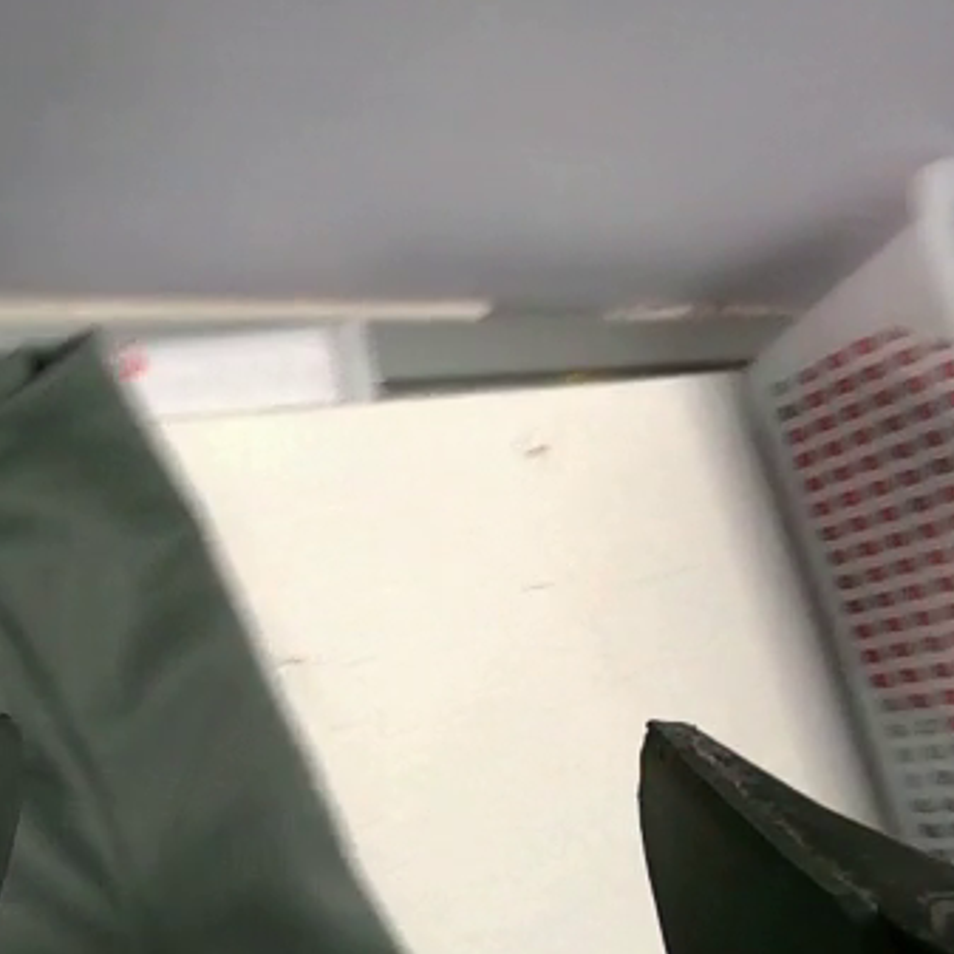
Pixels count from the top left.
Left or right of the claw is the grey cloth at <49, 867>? Left.
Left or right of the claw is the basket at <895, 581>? Right.
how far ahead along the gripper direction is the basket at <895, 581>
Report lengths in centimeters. Roughly 19.9cm.
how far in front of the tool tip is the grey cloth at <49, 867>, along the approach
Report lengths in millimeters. Roughly 22mm.
